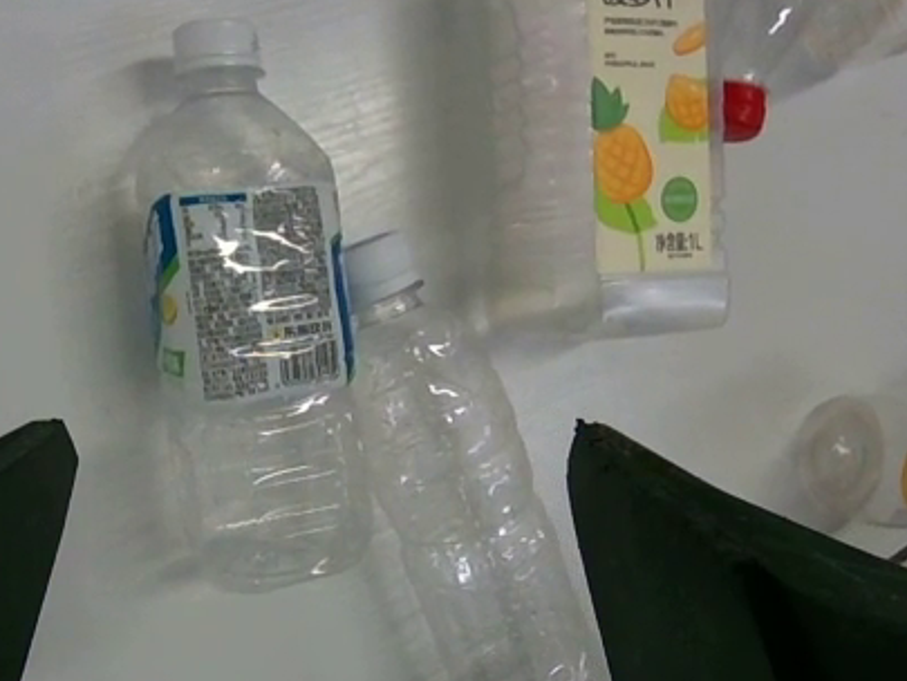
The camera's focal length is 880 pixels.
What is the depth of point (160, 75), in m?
0.33
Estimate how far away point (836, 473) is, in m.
0.45
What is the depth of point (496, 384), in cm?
35.4
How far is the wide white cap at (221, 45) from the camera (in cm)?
30.0
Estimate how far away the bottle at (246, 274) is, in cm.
30.2
